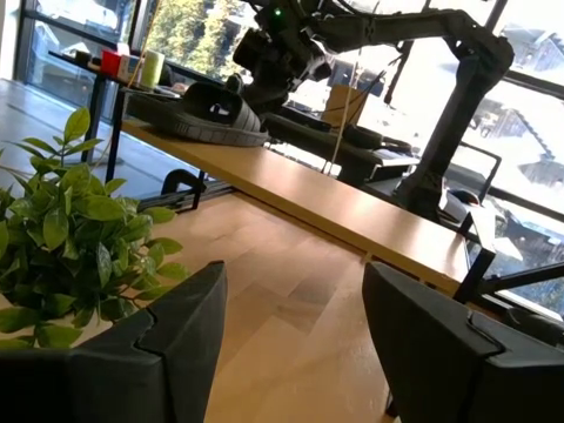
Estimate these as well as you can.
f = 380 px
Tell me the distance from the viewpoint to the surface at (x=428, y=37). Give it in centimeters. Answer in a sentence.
The depth of the surface at (x=428, y=37) is 63.3 centimeters.
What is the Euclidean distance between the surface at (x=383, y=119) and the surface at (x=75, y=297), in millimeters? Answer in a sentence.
The distance separating the surface at (x=383, y=119) and the surface at (x=75, y=297) is roughly 1244 millimeters.
